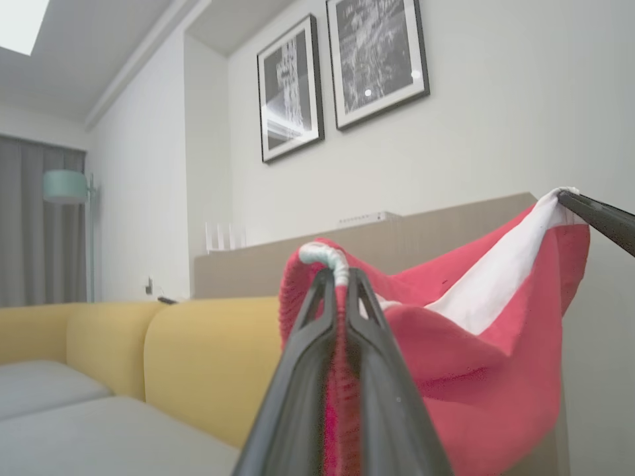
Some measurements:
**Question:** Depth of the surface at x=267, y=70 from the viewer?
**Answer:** That's 1.71 m.

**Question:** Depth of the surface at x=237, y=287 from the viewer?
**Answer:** That's 1.41 m.

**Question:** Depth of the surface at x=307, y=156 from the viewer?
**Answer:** That's 1.53 m.

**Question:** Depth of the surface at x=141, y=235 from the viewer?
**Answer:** That's 2.12 m.

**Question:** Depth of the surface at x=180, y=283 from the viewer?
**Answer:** That's 1.72 m.

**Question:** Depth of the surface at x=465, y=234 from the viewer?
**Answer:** That's 0.77 m.

